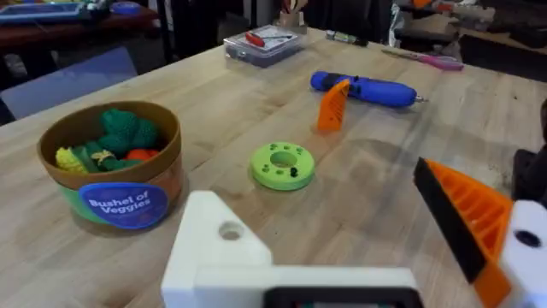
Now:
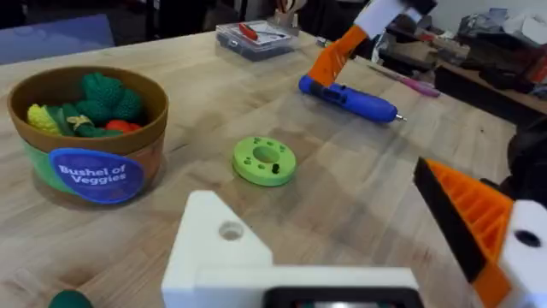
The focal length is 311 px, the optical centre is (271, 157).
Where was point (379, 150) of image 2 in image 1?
[401, 136]
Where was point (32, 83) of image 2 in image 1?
[58, 128]
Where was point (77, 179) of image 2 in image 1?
[106, 210]
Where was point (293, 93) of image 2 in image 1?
[306, 93]
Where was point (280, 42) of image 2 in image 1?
[288, 43]
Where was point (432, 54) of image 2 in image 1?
[453, 24]
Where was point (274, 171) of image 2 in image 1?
[293, 175]
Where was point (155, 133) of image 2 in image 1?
[171, 156]
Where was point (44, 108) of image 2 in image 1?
[69, 150]
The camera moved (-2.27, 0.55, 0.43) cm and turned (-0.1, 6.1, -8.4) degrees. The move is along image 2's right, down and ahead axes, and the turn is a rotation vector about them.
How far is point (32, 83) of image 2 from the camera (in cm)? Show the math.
In image 1: (58, 128)
Lens distortion: small
Corrected for the turn = (58, 128) rotated by (0.1, -6.1, 8.4) degrees = (13, 89)
Shift in x = 13 - 32 = -19 px
Pixels from centre = 13 - 271 = -258 px
Depth = (focal length * move right - pixels from centre * move ahead) / shift = (311 * (-2.27) - (-258) * 0.43) / (-19) = (-705.97 - (-110.94)) / (-19) = -595.03 / (-19) = 31.3 cm
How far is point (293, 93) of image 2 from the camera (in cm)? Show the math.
In image 1: (306, 93)
Lens distortion: small
Corrected for the turn = (306, 93) rotated by (0.1, -6.1, 8.4) degrees = (282, 96)
Shift in x = 282 - 293 = -11 px
Pixels from centre = 282 - 271 = 11 px
Depth = (focal length * move right - pixels from centre * move ahead) / shift = (311 * (-2.27) - 11 * 0.43) / (-11) = (-705.97 - 4.73) / (-11) = -710.7 / (-11) = 64.6 cm
